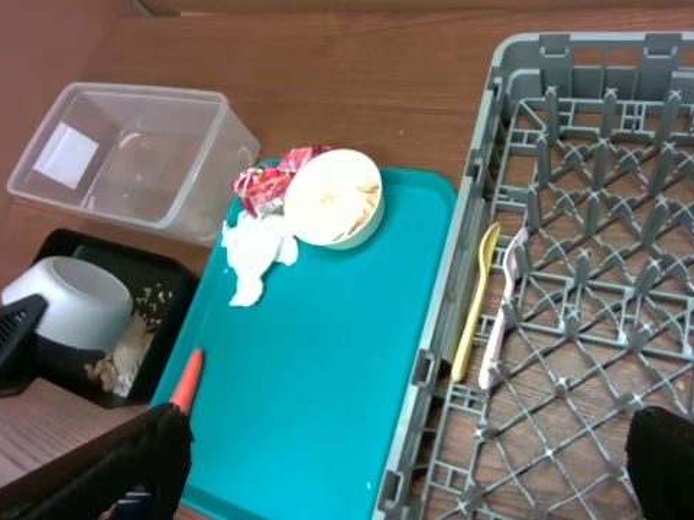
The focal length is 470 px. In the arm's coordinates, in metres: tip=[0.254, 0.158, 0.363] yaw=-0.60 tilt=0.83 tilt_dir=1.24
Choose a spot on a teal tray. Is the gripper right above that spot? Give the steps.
Teal tray: pixel (307, 353)
Spot straight below the gripper: (521, 434)
Gap right in the picture ~ -0.225 m
Gap up in the picture ~ 0.083 m
Picture right, in the arm's axes = (cos(yaw), sin(yaw)) = (cos(-0.60), sin(-0.60)) = (0.825, -0.565)
Picture up, in the arm's axes = (-sin(yaw), cos(yaw)) = (0.565, 0.825)
Move = gap right * picture right + gap up * picture up = -0.225 * (0.825, -0.565) + 0.083 * (0.565, 0.825) = (-0.139, 0.196) m
Goal = tip + move = (0.254, 0.158) + (-0.139, 0.196) = (0.115, 0.354) m
Distance to move = sqrt((-0.139)**2 + 0.196**2) = 0.240 m
Lined up (within 0.02 m)? 0.240 >= 0.02, so no
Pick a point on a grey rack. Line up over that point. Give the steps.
Grey rack: pixel (677, 230)
Spot straight below the gripper: (521, 434)
Gap right in the picture ~ 0.160 m
Gap up in the picture ~ 0.183 m
Picture right, in the arm's axes = (cos(yaw), sin(yaw)) = (cos(-0.60), sin(-0.60)) = (0.825, -0.565)
Picture up, in the arm's axes = (-sin(yaw), cos(yaw)) = (0.565, 0.825)
Move = gap right * picture right + gap up * picture up = 0.160 * (0.825, -0.565) + 0.183 * (0.565, 0.825) = (0.235, 0.061) m
Goal = tip + move = (0.254, 0.158) + (0.235, 0.061) = (0.489, 0.219) m
Distance to move = sqrt(0.235**2 + 0.061**2) = 0.243 m
Lined up before the move (within 0.02 m)? 0.243 >= 0.02, so no
